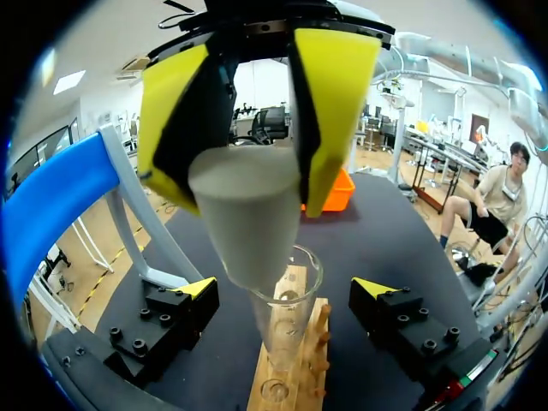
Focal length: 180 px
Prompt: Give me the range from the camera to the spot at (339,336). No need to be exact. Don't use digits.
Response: Nineteen centimetres

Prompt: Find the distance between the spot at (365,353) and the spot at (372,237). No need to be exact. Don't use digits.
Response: Twenty-four centimetres

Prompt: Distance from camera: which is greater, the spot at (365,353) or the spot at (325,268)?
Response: The spot at (325,268)

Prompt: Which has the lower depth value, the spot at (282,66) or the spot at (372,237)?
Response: The spot at (372,237)

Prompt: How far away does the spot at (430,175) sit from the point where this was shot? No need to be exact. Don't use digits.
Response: Two hundred sixty-seven centimetres

